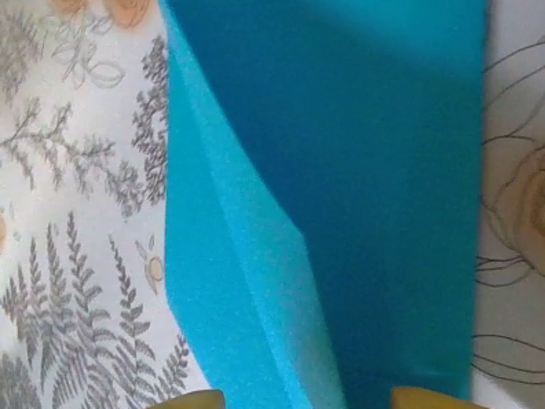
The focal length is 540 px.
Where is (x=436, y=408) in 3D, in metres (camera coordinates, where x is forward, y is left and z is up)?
(0.079, -0.025, -0.031)

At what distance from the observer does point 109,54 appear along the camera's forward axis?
0.183 metres

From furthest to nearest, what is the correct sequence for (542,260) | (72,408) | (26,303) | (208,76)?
(26,303), (72,408), (208,76), (542,260)

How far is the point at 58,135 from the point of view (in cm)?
21.1

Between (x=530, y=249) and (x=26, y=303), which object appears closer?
(x=530, y=249)

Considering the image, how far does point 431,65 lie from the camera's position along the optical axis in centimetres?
10.2

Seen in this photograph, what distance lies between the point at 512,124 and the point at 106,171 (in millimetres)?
138

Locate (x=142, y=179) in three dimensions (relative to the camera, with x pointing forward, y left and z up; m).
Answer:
(0.174, 0.041, 0.008)

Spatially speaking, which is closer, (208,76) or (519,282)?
(519,282)

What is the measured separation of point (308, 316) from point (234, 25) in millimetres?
72

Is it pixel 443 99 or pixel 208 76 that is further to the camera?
pixel 208 76

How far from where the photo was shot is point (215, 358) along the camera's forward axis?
0.503 feet

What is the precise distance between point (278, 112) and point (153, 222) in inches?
2.63

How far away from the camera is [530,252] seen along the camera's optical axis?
0.093 meters

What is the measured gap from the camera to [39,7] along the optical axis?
0.704ft

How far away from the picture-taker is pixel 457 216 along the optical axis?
101 mm

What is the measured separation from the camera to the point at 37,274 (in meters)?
0.234

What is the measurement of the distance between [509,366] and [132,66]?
13.9 cm

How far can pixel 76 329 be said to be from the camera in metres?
0.213

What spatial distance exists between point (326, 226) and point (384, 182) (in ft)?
0.056

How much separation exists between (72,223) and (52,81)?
0.181 ft

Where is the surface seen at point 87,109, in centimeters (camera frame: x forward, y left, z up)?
(19.5, 6.6, 3.4)

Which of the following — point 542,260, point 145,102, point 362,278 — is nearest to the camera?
point 542,260
